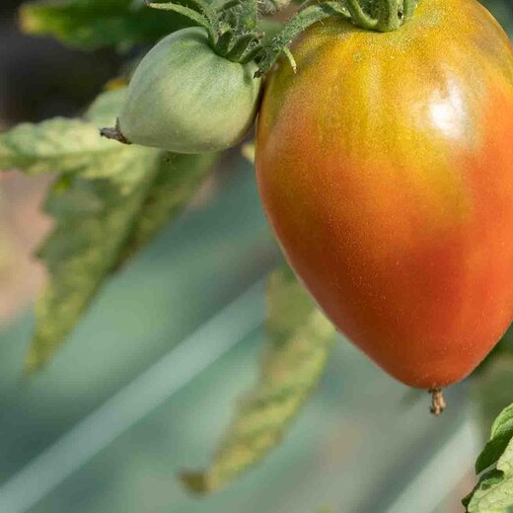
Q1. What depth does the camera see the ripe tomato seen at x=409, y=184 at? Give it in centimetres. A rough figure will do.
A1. 37

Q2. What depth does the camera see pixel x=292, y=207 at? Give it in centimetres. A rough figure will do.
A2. 38

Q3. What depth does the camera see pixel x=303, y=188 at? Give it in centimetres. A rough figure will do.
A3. 38

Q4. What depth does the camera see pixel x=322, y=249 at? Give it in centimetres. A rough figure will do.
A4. 38

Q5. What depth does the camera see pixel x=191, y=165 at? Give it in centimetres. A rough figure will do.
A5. 53

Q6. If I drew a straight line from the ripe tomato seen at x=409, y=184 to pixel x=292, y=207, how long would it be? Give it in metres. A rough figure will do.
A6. 0.03

